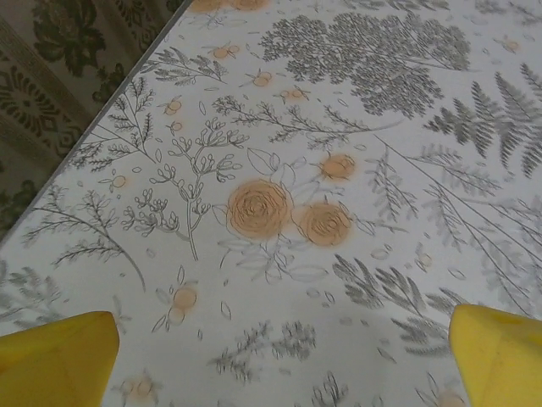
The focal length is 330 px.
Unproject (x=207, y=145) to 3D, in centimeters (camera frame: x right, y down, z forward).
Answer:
(-4.6, -4.0, 22.6)

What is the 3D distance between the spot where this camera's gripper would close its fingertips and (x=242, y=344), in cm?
8.4

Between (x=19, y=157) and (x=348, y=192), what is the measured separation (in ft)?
0.855

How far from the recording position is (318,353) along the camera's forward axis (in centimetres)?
16.2

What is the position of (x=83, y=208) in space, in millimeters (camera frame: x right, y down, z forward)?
(-124, 3, 214)

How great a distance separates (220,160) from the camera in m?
0.219

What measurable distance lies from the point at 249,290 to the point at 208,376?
0.151ft

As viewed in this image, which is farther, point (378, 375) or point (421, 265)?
point (421, 265)

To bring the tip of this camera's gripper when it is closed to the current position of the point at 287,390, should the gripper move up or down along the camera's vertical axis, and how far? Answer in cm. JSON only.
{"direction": "down", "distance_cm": 5.4}

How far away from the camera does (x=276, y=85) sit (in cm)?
24.3

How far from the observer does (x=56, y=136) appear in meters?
0.286

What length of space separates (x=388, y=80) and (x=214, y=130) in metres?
0.128

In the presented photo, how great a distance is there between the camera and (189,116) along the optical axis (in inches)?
9.41

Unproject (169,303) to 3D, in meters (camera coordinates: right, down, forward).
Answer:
(-0.057, 0.054, 0.181)

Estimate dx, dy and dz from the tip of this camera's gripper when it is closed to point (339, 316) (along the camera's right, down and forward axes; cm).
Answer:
(3.2, 2.3, 7.4)

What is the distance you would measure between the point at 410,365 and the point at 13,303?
22.0cm

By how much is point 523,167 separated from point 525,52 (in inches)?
3.89

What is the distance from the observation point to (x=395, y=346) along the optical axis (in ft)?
0.523

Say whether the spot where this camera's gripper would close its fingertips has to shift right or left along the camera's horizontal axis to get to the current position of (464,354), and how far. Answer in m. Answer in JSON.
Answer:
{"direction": "right", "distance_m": 0.049}

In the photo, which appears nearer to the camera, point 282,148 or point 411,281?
point 411,281

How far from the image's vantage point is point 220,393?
0.521ft

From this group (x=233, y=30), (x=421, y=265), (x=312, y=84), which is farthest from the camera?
(x=233, y=30)

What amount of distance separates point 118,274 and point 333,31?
0.776ft

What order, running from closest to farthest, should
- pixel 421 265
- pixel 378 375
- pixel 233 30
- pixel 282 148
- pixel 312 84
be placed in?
1. pixel 378 375
2. pixel 421 265
3. pixel 282 148
4. pixel 312 84
5. pixel 233 30

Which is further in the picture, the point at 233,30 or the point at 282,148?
the point at 233,30

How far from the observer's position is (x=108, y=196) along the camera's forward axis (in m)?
0.216

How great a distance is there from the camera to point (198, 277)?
0.185m
